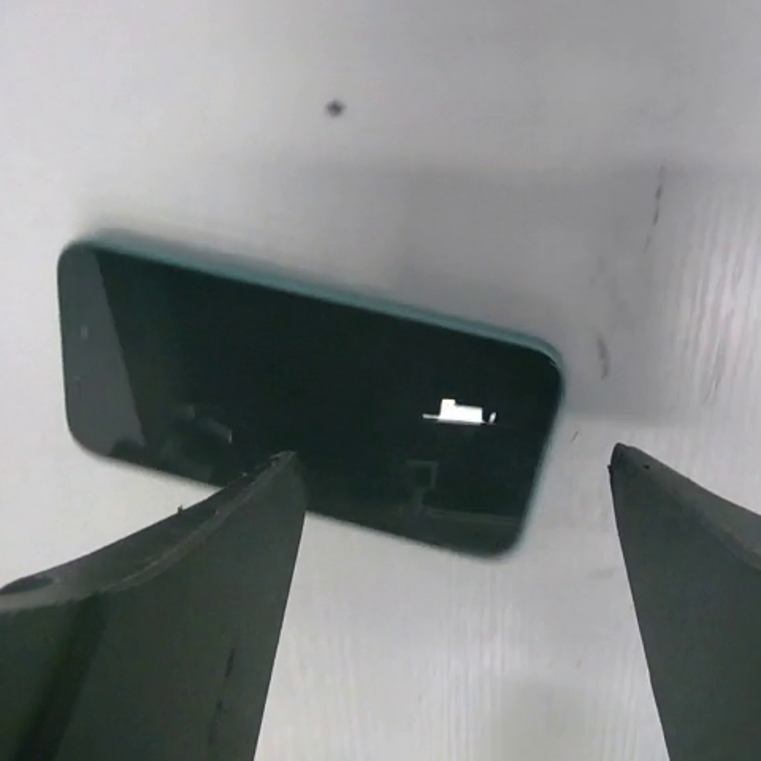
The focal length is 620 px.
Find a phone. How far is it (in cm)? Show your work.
Location: (311, 397)
Endpoints: (61, 332), (543, 457)
Apparent span = √((543 - 61)² + (457 - 332)²) = 498 px
Physical span ≈ 15.0 cm
Depth = focal length × physical span / apparent span = 620 × 15.0 / 498 = 18.7 cm
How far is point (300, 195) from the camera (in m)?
0.165
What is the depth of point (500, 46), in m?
0.147
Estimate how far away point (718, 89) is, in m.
0.142
